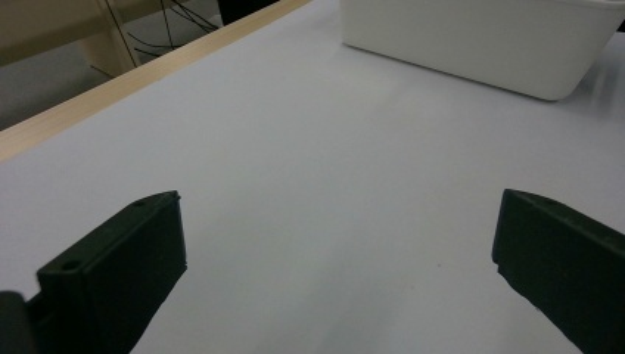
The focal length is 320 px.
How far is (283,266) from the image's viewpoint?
0.21 meters

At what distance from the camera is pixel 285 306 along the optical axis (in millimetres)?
189

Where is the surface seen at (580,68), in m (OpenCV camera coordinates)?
(0.245, -0.100, 0.291)

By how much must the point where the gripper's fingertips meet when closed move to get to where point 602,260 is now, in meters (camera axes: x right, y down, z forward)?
(0.047, 0.009, -0.051)

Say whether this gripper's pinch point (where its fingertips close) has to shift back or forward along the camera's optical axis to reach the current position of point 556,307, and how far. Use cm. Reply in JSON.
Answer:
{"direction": "back", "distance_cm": 4.0}

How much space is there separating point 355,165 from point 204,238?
13.2cm

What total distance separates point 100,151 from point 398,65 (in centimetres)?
33.3

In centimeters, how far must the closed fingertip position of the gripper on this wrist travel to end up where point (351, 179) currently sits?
14.8

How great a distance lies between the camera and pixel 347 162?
0.27 meters

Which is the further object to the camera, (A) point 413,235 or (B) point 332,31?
(B) point 332,31

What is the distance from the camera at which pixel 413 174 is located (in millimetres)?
261

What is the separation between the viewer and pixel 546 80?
0.31 meters

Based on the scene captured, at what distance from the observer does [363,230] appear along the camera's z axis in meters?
0.22

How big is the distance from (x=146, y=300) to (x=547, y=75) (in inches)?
14.63

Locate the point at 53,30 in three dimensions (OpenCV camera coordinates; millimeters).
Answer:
(-1045, -593, 1281)

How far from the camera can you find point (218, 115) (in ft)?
1.07

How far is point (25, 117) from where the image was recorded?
1.48 meters

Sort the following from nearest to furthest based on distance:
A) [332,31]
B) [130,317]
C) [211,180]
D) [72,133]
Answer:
[130,317], [211,180], [72,133], [332,31]

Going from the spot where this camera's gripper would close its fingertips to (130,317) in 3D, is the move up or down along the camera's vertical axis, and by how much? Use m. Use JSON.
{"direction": "down", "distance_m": 0.022}

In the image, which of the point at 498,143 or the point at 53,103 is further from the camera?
the point at 53,103

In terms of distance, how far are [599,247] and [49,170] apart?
35.5 cm

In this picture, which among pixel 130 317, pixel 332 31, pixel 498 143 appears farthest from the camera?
pixel 332 31

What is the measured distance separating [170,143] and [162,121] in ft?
0.13

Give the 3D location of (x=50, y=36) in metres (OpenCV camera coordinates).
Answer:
(-1.058, -0.570, 1.282)

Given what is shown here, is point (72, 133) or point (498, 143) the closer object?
point (498, 143)

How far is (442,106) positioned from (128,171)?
0.990 feet

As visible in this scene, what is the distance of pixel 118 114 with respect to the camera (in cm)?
33.1
